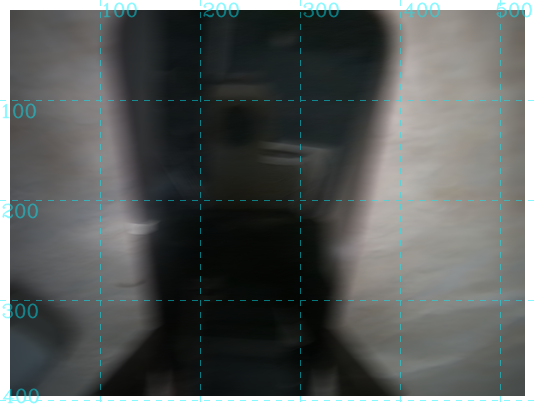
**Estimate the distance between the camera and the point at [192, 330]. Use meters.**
0.077 m

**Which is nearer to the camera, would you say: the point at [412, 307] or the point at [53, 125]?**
the point at [53, 125]

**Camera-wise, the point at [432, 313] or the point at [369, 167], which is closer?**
the point at [369, 167]

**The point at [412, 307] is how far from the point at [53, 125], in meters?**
0.149 m

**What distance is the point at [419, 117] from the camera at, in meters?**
0.077 m

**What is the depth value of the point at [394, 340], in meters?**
0.103 m

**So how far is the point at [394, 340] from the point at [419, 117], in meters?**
0.088 m

